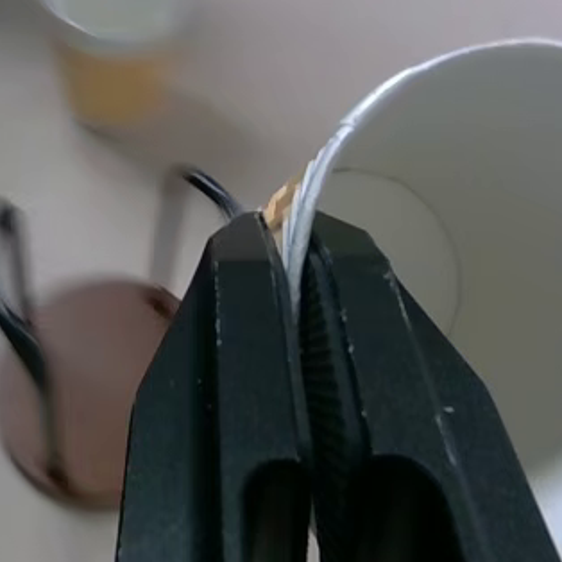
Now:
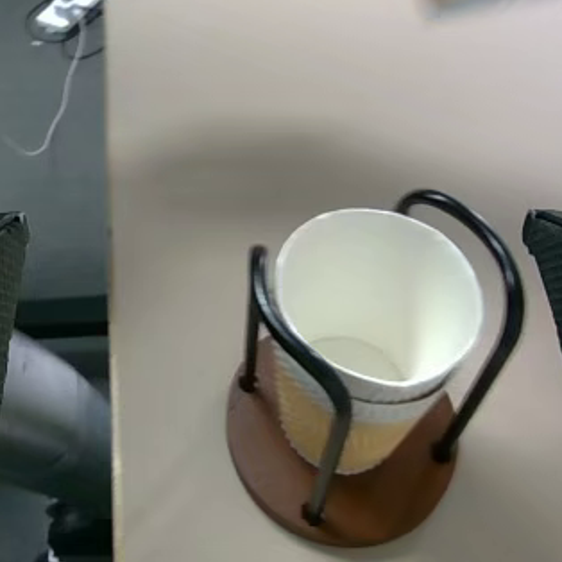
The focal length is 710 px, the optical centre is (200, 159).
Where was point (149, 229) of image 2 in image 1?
out of view
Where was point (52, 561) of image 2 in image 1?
out of view
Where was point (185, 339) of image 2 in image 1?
out of view
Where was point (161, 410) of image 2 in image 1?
out of view
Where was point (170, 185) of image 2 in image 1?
[7, 120]
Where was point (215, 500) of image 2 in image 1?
out of view
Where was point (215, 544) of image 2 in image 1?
out of view
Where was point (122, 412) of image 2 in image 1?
out of view
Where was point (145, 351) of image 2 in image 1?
out of view
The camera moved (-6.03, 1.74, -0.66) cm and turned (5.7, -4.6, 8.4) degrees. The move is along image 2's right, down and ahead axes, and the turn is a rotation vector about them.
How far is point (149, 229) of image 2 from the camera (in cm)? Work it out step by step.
Same point in image 1: out of view, so can't triangulate
Depth by eye ≈ 40.4 cm
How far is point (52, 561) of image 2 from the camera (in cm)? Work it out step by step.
Same point in image 1: out of view, so can't triangulate
Depth by eye ≈ 82.9 cm
